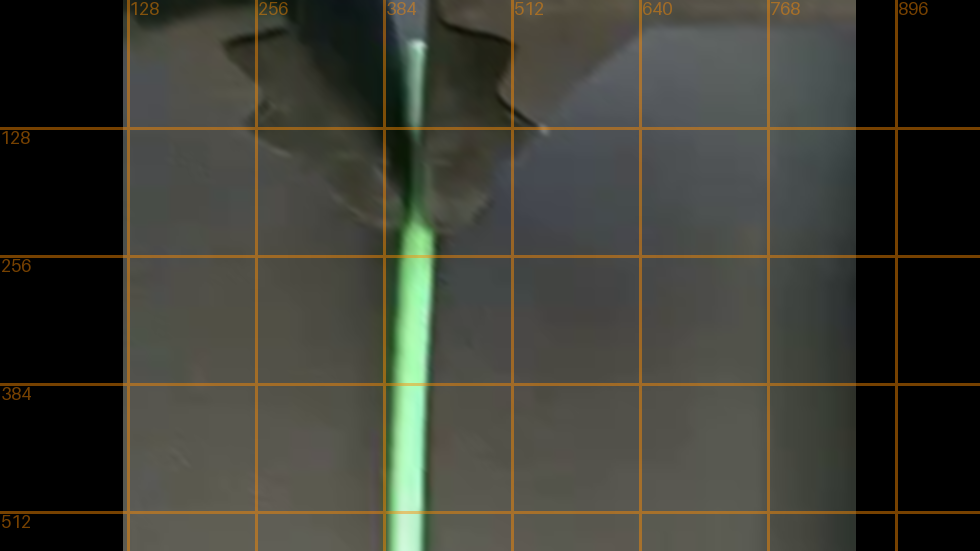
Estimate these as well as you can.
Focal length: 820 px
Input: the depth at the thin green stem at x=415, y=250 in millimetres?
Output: 110 mm
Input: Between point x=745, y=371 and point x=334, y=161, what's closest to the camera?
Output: point x=334, y=161
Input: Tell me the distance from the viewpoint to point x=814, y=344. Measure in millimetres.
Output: 106 mm
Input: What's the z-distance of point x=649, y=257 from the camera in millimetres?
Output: 109 mm
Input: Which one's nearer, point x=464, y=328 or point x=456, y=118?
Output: point x=456, y=118
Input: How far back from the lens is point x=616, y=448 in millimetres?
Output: 105 mm
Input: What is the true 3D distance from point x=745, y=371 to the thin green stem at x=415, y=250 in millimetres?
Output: 46 mm
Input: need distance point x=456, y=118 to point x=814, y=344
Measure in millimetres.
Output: 60 mm
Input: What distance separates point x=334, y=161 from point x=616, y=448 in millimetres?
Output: 51 mm
